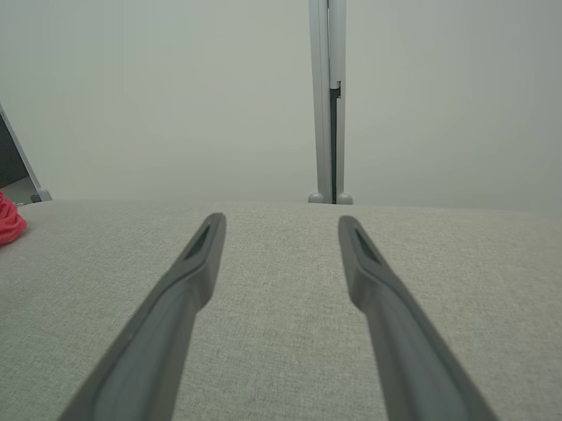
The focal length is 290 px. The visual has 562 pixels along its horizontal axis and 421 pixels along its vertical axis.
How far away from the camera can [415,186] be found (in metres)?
0.64

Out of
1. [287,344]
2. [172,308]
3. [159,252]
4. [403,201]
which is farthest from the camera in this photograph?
[403,201]

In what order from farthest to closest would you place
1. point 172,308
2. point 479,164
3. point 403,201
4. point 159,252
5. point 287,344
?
1. point 403,201
2. point 479,164
3. point 159,252
4. point 287,344
5. point 172,308

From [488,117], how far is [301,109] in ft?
1.22

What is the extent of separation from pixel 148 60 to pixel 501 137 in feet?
2.57

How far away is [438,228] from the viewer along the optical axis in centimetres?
33.5

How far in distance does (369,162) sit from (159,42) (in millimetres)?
545

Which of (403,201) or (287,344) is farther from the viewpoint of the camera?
(403,201)

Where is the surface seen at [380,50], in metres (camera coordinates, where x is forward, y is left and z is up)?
(0.533, -0.190, 0.305)

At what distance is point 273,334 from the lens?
0.727 feet

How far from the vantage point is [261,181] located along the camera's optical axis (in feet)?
2.43

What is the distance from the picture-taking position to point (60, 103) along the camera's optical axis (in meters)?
0.79

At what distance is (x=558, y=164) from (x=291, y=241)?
0.59 metres

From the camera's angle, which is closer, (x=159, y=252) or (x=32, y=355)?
(x=32, y=355)

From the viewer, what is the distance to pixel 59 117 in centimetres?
81.4

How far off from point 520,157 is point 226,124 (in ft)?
2.08

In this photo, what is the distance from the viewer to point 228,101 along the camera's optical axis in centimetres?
66.1

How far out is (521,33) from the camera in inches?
18.14

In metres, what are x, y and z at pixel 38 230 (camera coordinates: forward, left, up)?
(0.434, 0.372, -0.030)

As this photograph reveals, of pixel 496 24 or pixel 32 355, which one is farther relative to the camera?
pixel 496 24

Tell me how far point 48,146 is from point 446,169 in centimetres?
112.1

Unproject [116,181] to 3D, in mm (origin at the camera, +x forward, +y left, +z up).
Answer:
(875, 502, 89)

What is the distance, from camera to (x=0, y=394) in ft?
0.66
